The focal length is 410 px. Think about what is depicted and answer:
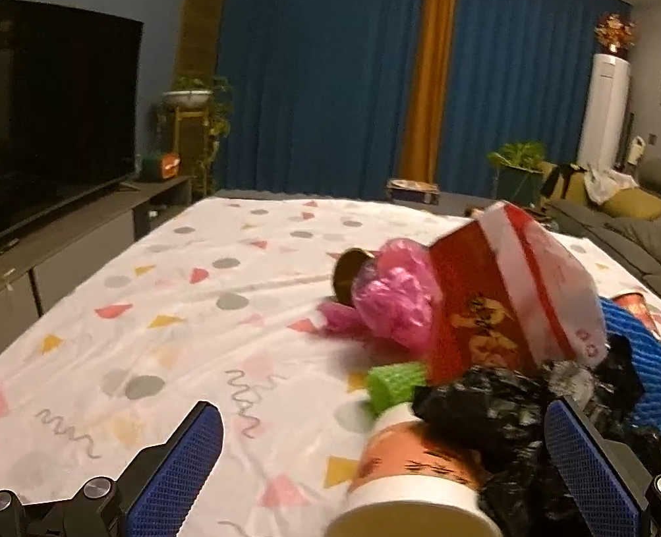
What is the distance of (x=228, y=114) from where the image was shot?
2411 millimetres

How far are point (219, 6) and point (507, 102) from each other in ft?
8.72

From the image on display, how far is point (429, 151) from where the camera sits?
3279 millimetres

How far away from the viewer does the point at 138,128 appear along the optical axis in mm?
2071

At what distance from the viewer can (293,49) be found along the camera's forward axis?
3.06 meters

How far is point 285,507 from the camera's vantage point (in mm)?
185

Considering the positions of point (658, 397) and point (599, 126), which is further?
point (599, 126)

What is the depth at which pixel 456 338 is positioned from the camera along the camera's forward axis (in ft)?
0.73

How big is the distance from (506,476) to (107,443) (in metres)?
0.23

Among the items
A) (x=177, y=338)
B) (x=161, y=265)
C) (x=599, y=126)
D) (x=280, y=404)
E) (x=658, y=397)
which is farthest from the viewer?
(x=599, y=126)

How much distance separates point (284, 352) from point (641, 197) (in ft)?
9.09

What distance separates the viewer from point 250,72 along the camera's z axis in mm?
3147

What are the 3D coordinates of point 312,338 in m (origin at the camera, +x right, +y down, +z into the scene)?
(-0.016, 0.059, 0.339)

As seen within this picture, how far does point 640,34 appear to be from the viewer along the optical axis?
234.9cm

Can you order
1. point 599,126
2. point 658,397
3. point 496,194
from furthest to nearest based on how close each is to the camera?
point 599,126 > point 496,194 > point 658,397

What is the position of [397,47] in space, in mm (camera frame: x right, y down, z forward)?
(498, -1861, 2977)

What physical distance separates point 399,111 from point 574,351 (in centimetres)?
331.7

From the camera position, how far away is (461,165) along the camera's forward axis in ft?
10.81

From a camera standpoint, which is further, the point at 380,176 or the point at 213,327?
the point at 380,176

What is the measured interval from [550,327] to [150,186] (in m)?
2.12

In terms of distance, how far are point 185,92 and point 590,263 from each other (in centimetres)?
224.7

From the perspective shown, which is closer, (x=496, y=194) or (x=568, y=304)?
(x=568, y=304)

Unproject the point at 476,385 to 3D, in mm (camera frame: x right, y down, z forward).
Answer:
(60, 49, 156)
